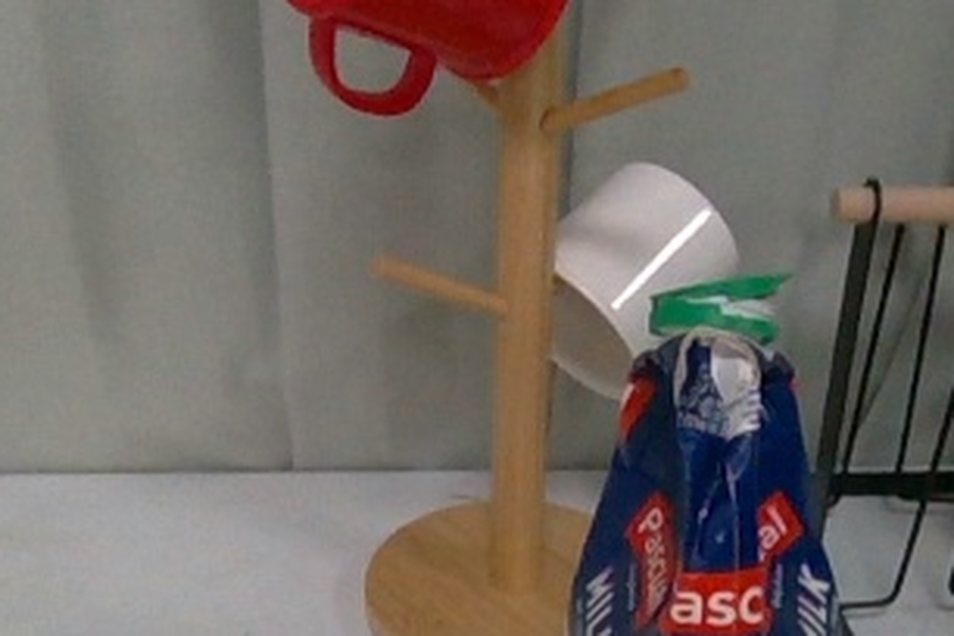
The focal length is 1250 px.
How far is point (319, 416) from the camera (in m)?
0.593
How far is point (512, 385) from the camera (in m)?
0.466
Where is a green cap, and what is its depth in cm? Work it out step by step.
Position in the image: (737, 307)
Opposite edges: (655, 299), (776, 310)
Size in the image = √((776 - 655)² + (310 - 299)²) = 121 px
Physical size ≈ 2.8 cm
Depth = focal length · physical size / size in the image = 1250 · 2.8 / 121 = 28.9 cm
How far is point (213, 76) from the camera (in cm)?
49.8
